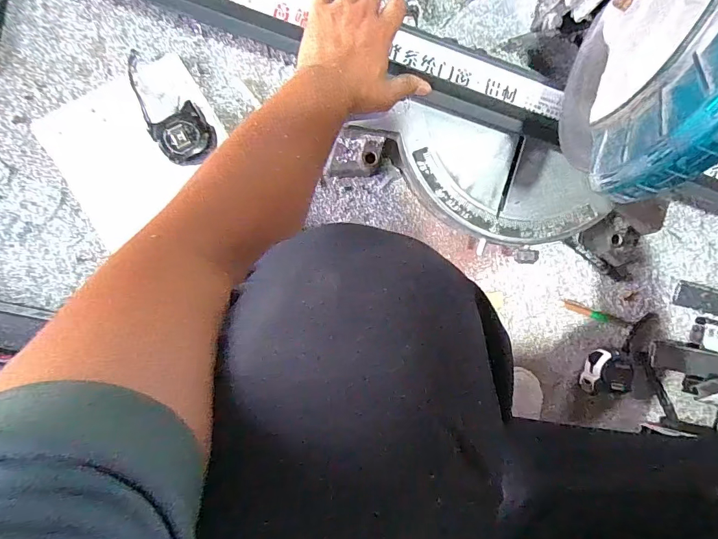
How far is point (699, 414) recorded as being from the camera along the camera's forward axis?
662mm

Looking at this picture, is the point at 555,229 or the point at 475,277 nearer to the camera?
the point at 555,229

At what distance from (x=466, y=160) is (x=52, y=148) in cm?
54.7

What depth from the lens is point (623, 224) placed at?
1.828ft

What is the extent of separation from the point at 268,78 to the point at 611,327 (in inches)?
25.68

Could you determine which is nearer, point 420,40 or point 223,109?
point 420,40

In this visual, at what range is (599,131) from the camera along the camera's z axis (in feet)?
1.02

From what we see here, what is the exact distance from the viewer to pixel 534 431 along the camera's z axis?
49.6 centimetres

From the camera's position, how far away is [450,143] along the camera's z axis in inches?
20.55

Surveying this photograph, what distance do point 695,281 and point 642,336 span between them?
124mm

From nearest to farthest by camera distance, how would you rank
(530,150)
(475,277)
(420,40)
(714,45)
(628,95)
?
(714,45) → (628,95) → (420,40) → (530,150) → (475,277)

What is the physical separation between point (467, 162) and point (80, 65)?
53.0 centimetres

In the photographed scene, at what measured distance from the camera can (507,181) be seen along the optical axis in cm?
52.7

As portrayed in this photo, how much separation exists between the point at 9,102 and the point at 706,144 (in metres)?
0.76

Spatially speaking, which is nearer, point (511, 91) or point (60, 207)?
point (511, 91)

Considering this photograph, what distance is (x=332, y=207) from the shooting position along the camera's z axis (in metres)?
0.59

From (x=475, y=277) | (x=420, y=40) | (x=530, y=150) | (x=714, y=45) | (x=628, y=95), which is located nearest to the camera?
(x=714, y=45)

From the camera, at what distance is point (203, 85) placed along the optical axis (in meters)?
0.56

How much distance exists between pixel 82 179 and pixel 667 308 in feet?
2.95

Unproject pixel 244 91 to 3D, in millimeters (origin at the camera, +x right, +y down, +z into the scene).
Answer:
(-159, -252, 569)

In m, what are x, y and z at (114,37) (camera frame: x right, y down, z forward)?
(-0.324, -0.310, 0.544)

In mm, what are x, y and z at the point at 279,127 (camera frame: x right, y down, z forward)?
(-58, -105, 298)

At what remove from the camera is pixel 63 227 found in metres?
0.57
